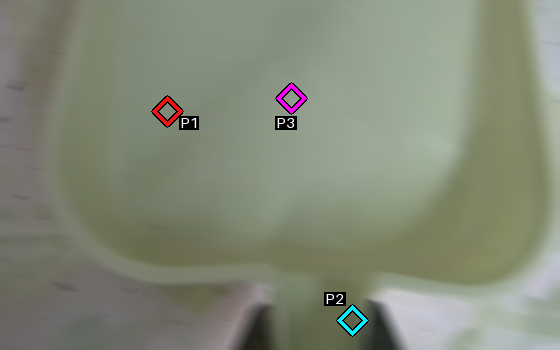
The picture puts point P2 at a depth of 8.9 cm.
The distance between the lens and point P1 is 12.5 cm.
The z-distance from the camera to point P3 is 12.7 cm.
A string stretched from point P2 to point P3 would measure 6.4 cm.
